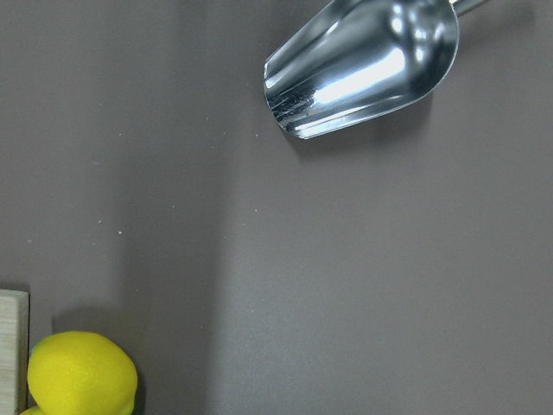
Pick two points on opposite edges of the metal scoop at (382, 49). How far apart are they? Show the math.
Physical size ≈ 14.8 cm
Edges: (263, 87), (458, 26)
Apparent size = √((458 - 263)² + (87 - 26)²) = 204 px
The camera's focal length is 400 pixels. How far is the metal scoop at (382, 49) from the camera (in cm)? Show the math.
Distance from the camera = focal length × physical size / apparent size = 400 × 14.8 / 204 = 29.0 cm
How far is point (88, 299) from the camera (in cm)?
34.8
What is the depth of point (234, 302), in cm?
34.6
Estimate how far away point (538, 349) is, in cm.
34.4
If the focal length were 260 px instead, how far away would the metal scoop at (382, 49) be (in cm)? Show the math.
Distance from the camera = focal length × physical size / apparent size = 260 × 14.8 / 204 = 18.9 cm
